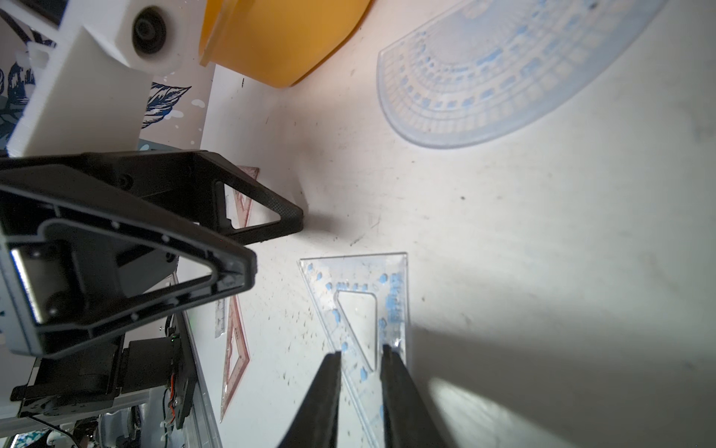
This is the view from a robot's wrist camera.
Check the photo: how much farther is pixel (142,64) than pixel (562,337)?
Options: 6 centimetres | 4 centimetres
4 centimetres
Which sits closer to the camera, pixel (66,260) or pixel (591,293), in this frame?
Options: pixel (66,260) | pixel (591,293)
pixel (591,293)
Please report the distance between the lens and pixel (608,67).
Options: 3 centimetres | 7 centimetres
7 centimetres
